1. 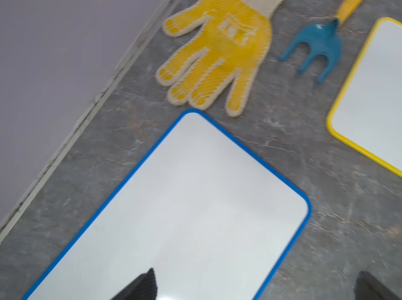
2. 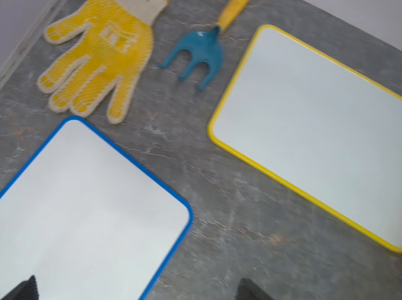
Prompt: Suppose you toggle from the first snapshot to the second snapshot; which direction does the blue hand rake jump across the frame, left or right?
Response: left

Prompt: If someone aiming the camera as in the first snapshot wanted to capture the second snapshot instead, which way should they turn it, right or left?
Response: right

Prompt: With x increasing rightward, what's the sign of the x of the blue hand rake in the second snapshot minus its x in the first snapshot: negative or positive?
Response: negative

